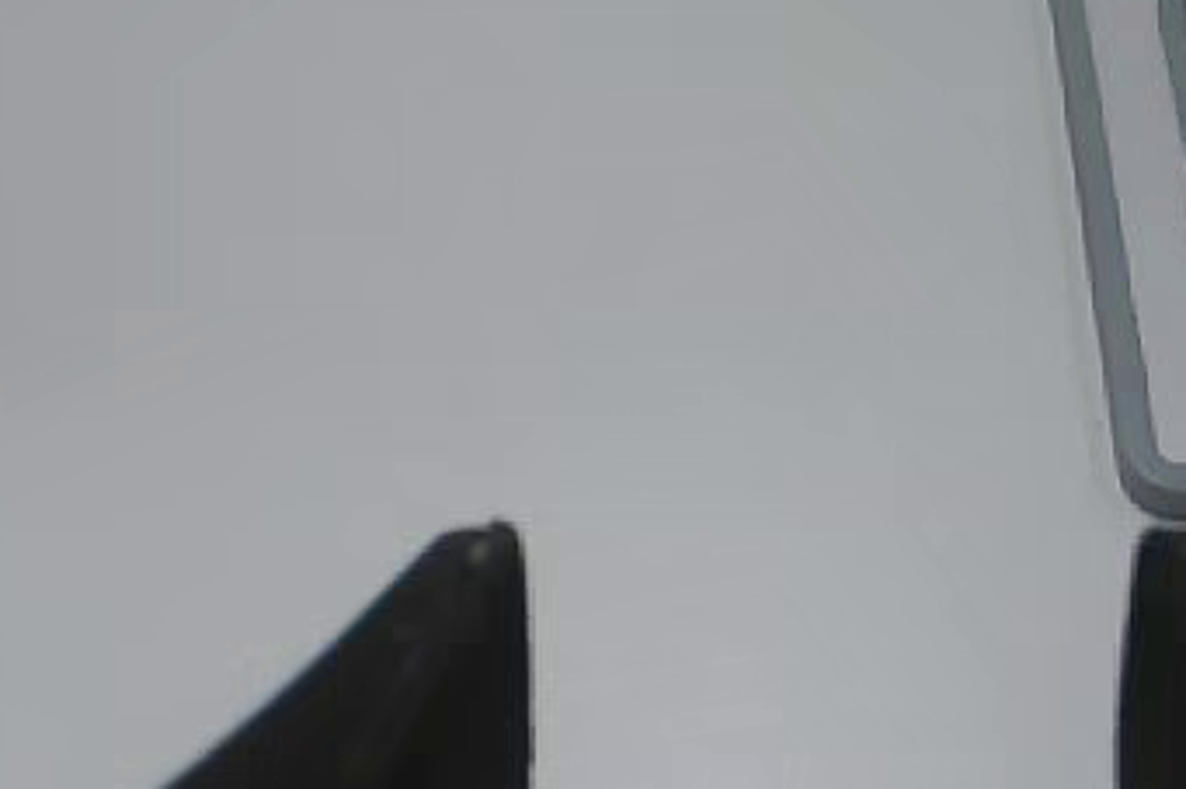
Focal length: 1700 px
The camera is 339 millimetres above the table.
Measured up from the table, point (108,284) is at 0 millimetres.
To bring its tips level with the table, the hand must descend 226 millimetres.
